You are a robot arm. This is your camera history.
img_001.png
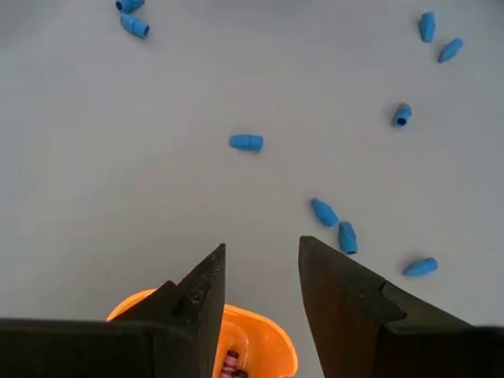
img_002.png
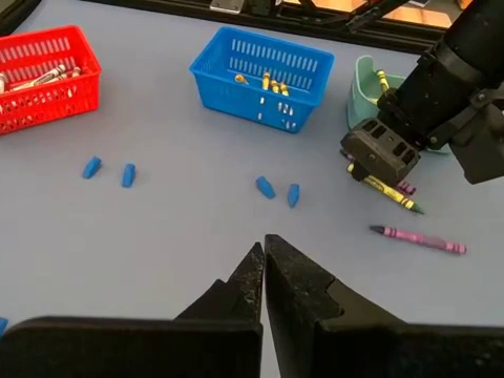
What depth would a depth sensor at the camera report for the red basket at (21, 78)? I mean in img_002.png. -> About 0.408 meters.
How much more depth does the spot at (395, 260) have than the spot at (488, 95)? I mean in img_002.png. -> About 0.073 meters.
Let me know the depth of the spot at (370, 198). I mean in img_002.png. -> About 0.376 meters.
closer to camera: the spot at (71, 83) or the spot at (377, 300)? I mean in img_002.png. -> The spot at (377, 300).
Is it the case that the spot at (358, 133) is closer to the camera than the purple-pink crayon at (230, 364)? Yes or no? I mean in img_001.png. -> No.
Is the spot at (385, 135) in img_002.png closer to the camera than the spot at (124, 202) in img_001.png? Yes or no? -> No.
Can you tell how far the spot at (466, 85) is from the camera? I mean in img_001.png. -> About 0.329 meters.
